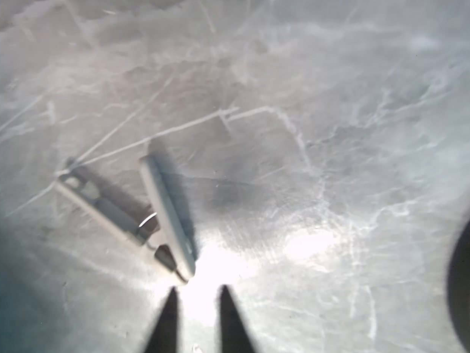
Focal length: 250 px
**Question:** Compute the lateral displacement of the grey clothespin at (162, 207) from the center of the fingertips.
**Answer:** 0.019 metres left.

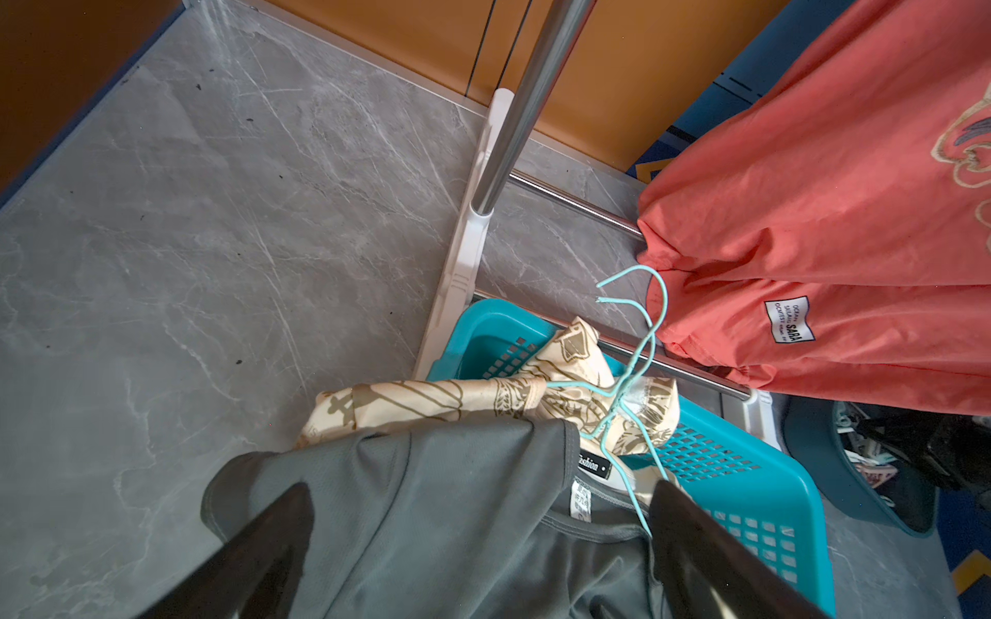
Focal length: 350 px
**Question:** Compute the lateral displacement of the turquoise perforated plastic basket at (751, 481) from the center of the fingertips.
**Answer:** 0.248 metres right.

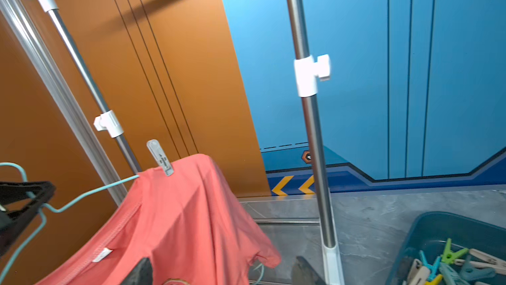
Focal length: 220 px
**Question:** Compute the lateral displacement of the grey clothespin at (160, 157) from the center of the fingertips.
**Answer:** 0.093 metres left.

